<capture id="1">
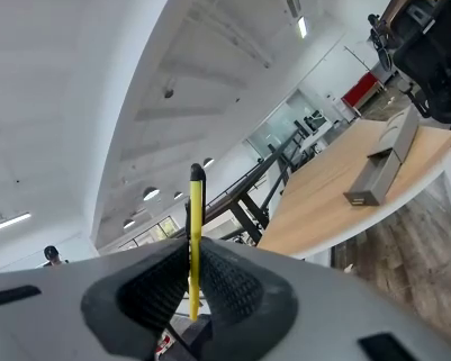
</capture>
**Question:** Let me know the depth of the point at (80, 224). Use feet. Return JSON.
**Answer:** {"estimate_ft": 11.7}

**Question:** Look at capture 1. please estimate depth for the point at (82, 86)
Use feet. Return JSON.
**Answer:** {"estimate_ft": 5.1}

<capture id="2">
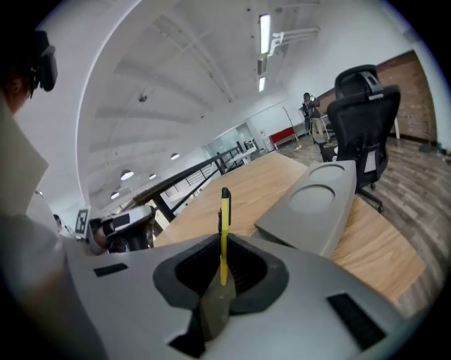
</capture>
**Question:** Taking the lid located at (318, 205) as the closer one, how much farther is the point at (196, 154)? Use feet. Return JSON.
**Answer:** {"estimate_ft": 19.2}

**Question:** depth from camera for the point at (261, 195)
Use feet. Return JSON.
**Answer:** {"estimate_ft": 1.3}

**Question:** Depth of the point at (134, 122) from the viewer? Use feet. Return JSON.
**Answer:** {"estimate_ft": 8.9}

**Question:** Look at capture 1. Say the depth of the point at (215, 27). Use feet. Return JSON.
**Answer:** {"estimate_ft": 8.1}

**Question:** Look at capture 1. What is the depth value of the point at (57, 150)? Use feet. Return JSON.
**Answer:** {"estimate_ft": 8.0}

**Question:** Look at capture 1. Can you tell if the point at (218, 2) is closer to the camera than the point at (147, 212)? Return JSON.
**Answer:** {"estimate": true}

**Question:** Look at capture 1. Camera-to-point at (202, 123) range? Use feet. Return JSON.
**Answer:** {"estimate_ft": 19.6}

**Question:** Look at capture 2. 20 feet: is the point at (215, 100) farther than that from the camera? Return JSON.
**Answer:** {"estimate": false}

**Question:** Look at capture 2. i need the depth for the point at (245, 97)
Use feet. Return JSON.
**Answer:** {"estimate_ft": 15.0}

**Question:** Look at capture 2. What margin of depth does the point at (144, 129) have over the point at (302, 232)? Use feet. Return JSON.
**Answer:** {"estimate_ft": 10.9}

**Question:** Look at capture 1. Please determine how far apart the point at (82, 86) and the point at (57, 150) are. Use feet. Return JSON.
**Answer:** {"estimate_ft": 6.2}

